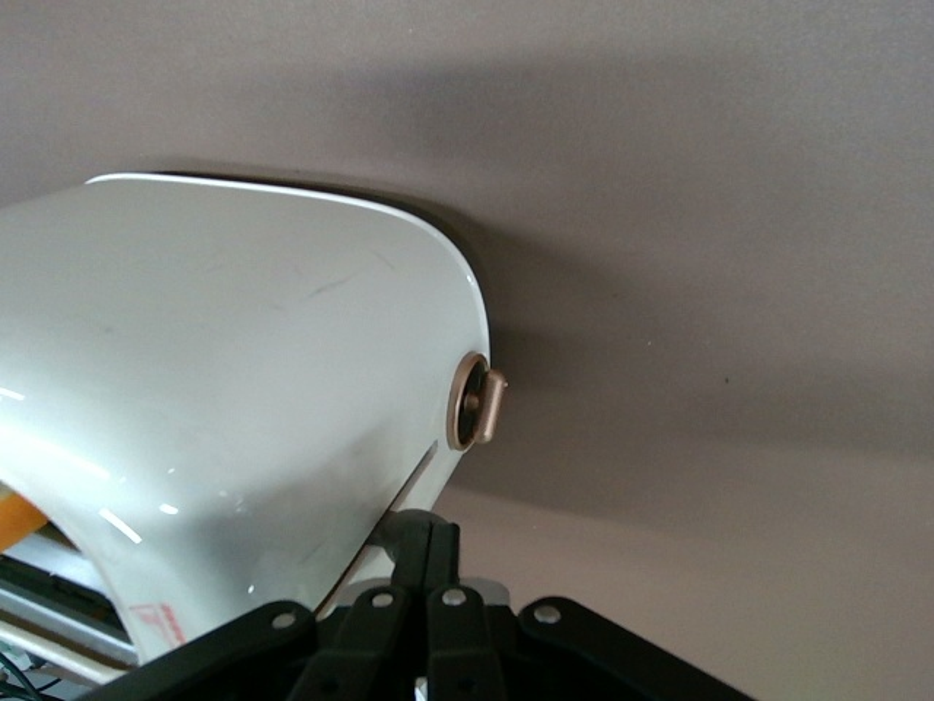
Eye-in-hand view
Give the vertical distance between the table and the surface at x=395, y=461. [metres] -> It's 0.100 m up.
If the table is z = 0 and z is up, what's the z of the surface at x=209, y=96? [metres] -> It's 0.000 m up.
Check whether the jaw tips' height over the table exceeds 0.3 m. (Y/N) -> N
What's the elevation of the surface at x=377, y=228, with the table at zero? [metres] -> Its height is 0.036 m.
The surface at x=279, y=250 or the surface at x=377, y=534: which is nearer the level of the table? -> The surface at x=279, y=250 is lower.
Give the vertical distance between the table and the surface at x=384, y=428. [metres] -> Its height is 0.100 m.
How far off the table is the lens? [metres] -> It's 0.213 m up.
